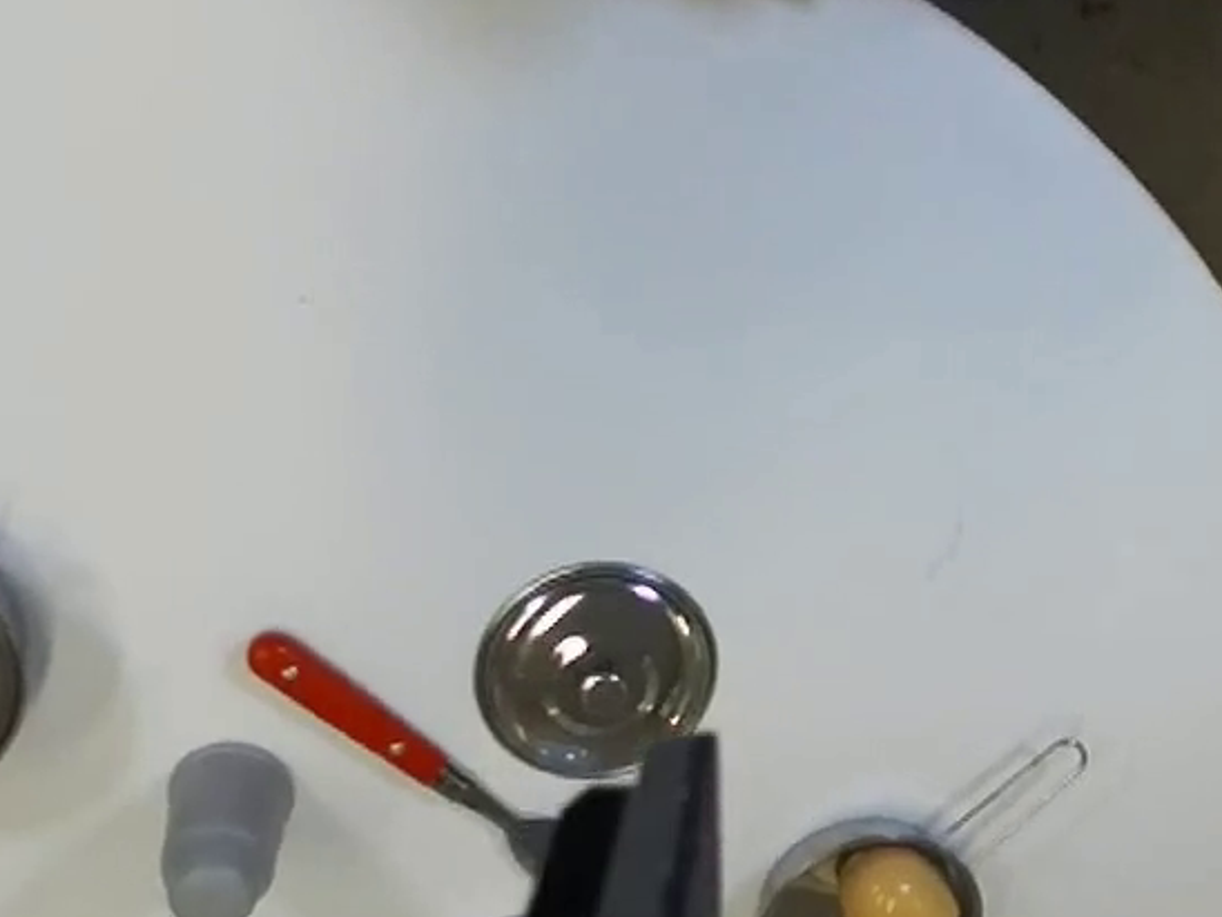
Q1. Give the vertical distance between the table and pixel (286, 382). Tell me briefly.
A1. Its height is 0.0 cm.

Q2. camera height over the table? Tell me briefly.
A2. It's 57.5 cm up.

